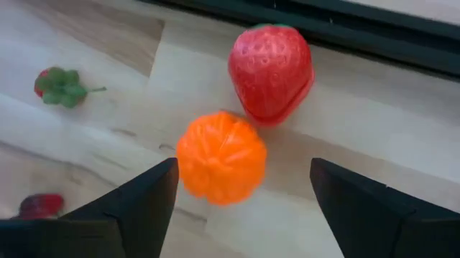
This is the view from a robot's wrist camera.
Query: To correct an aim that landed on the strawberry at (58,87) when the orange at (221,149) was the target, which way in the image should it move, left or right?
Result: right
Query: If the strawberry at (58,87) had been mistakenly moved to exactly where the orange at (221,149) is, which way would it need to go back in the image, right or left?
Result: left
